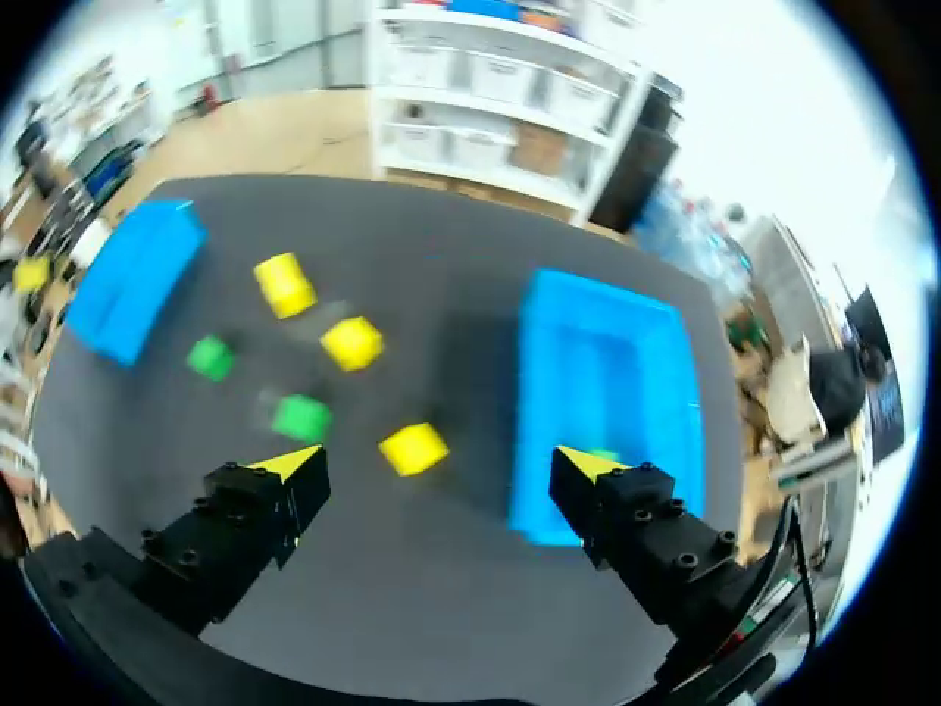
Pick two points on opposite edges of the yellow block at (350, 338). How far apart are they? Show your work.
Actual size ≈ 4.5 cm
Endpoints: (338, 324), (370, 362)
Size in pixels = √((370 − 338)² + (362 − 324)²) = 50 px
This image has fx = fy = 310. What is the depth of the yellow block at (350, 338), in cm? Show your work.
Depth = focal length × actual size / size in pixels = 310 × 4.5 / 50 = 27.9 cm
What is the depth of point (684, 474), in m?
0.21
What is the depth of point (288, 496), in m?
0.07
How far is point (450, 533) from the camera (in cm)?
22.3
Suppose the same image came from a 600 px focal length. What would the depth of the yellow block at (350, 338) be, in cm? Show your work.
Depth = focal length × actual size / size in pixels = 600 × 4.5 / 50 = 54.0 cm
